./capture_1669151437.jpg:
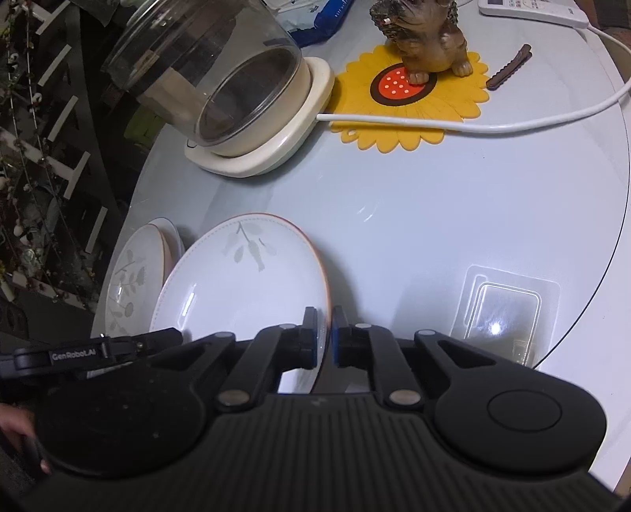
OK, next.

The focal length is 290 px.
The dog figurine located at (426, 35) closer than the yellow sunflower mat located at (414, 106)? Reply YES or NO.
YES.

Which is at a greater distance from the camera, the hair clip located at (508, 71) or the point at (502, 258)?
hair clip located at (508, 71)

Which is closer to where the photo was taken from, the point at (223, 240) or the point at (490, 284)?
point at (490, 284)

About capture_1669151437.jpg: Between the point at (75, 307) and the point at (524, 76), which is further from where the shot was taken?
point at (75, 307)

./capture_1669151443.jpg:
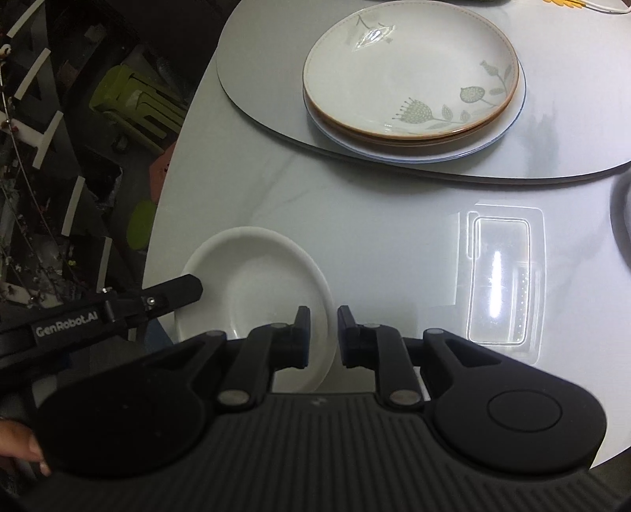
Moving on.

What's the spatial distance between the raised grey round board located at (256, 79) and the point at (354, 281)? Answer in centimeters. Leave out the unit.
29.4

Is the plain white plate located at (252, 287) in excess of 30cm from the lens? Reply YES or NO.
NO.

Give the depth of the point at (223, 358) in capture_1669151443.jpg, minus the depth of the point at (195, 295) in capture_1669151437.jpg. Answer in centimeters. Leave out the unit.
-14.1

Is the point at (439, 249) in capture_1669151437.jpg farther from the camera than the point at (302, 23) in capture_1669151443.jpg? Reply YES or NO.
NO.

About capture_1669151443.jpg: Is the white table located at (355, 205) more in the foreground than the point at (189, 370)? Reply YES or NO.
NO.

